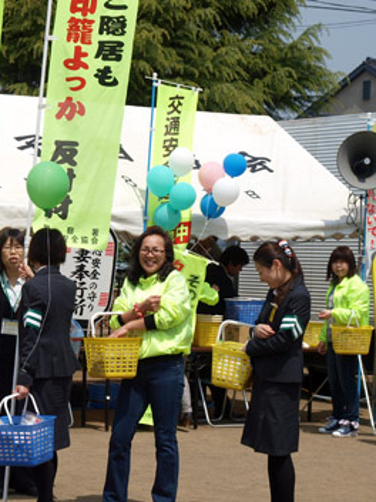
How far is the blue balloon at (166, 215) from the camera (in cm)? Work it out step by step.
Opposite edges: (155, 209), (178, 225)
Physical span ≈ 29.2 cm
Span in pixels = √((178 − 155)² + (225 − 209)²) = 28 px
Focal length ≈ 1140 px
Depth = focal length × physical span / span in pixels = 1140 × 29.2 / 28 = 1188.9 cm
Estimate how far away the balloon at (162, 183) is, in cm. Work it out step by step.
Opposite edges: (161, 165), (161, 198)
Physical span ≈ 34.4 cm
Span in pixels = 198 − 165 = 33 px
Depth = focal length × physical span / span in pixels = 1140 × 34.4 / 33 = 1188.4 cm
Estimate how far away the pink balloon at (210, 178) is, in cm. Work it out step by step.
Opposite edges: (220, 163), (200, 185)
Physical span ≈ 32.7 cm
Span in pixels = √((220 − 200)² + (185 − 163)²) = 30 px
Depth = focal length × physical span / span in pixels = 1140 × 32.7 / 30 = 1242.6 cm
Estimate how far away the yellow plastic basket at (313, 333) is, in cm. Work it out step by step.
Opposite edges: (315, 321), (310, 347)
Physical span ≈ 30.4 cm
Span in pixels = √((315 − 310)² + (347 − 321)²) = 26 px
Depth = focal length × physical span / span in pixels = 1140 × 30.4 / 26 = 1332.9 cm
